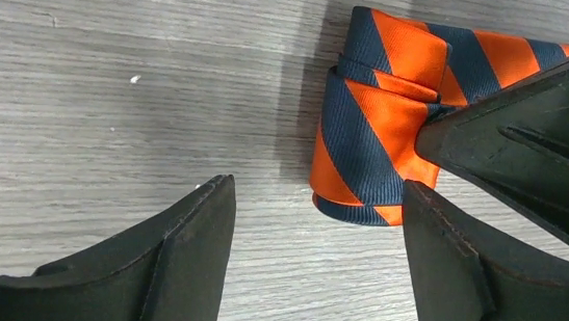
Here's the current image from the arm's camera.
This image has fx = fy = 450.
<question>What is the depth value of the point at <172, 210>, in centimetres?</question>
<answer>I'd estimate 11.5 centimetres.</answer>
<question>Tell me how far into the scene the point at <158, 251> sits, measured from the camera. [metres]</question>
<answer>Roughly 0.088 metres.</answer>
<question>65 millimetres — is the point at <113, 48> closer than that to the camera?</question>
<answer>No</answer>
